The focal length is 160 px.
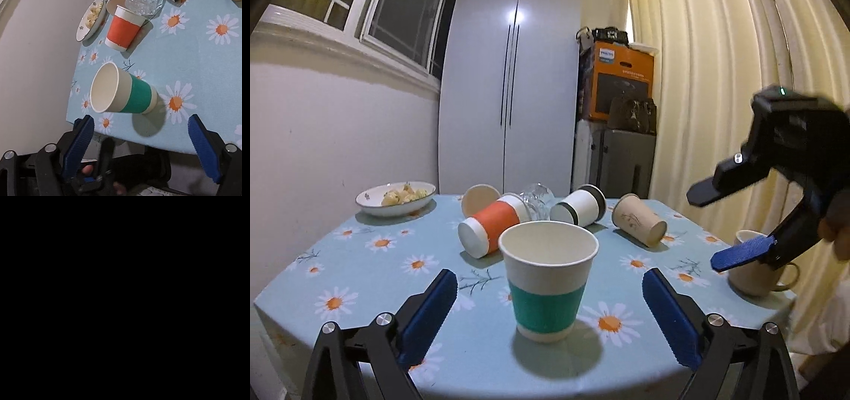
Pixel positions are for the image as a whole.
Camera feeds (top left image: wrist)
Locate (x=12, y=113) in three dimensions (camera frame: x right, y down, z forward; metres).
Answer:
(-0.563, 0.097, 0.662)

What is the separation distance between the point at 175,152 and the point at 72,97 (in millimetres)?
503

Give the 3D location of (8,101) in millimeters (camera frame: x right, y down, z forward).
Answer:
(-581, 37, 651)

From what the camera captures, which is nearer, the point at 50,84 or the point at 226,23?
the point at 226,23

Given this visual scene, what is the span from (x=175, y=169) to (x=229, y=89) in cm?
58.8

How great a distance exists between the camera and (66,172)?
7.3cm

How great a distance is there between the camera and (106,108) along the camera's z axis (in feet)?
0.673

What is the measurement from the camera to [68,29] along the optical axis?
0.855m

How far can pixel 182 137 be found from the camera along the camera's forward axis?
20.4 cm

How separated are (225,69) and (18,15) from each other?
3.166ft

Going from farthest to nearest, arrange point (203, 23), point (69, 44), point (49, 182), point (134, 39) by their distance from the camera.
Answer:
point (69, 44) → point (134, 39) → point (203, 23) → point (49, 182)

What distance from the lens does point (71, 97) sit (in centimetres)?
58.4

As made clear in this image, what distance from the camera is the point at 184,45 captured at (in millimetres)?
228

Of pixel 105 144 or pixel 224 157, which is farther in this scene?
pixel 105 144

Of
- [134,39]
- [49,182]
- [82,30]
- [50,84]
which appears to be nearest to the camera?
[49,182]

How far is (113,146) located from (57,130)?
2.455ft

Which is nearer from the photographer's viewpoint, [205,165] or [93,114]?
[205,165]

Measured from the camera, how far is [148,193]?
453 millimetres

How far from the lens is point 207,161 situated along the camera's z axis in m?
0.076

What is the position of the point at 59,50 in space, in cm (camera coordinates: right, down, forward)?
(-36.2, -26.2, 82.7)

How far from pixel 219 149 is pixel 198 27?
0.211 m

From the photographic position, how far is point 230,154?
0.065 meters

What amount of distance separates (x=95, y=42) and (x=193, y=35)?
0.373 meters
